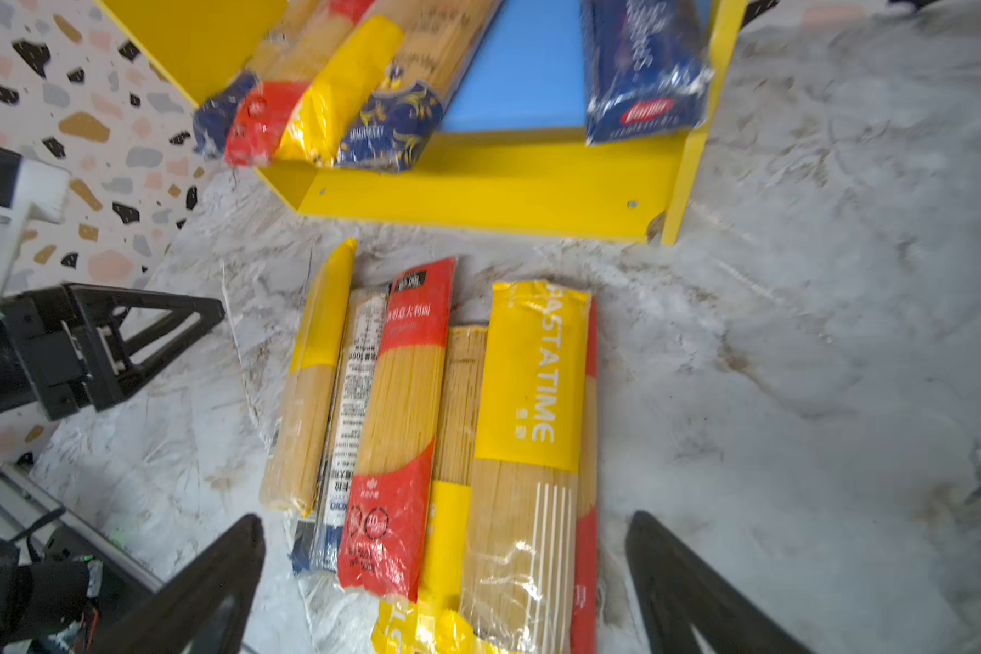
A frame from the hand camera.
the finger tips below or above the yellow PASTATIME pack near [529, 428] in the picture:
below
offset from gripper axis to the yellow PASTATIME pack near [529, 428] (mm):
right by 63 / down by 100
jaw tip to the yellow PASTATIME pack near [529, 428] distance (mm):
188
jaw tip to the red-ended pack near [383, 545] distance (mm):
216
